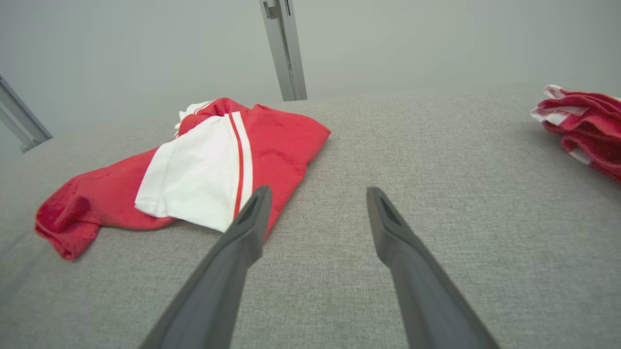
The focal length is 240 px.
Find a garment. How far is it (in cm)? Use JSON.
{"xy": [204, 175], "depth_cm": 22.1}
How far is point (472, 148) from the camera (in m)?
0.241
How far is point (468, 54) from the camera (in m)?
0.602
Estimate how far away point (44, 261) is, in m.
0.211
